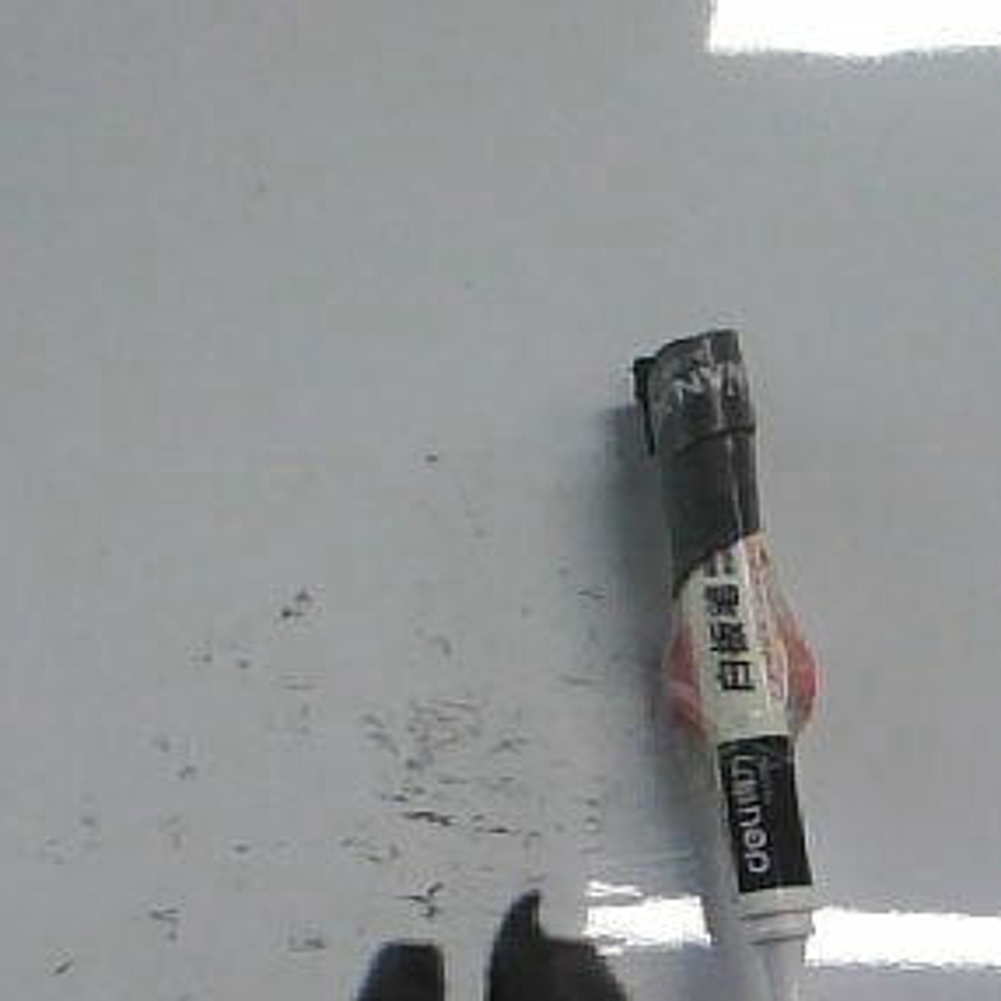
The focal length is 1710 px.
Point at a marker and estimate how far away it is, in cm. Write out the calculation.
Location: (740, 663)
Edges: (670, 703), (813, 689)
Apparent size = sqrt((813 - 670)^2 + (703 - 689)^2) = 144 px
Actual size ≈ 2.7 cm
Distance from the camera = focal length * actual size / apparent size = 1710 * 2.7 / 144 = 32.1 cm
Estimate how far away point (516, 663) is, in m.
0.344
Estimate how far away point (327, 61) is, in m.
0.369
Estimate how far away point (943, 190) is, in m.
0.367
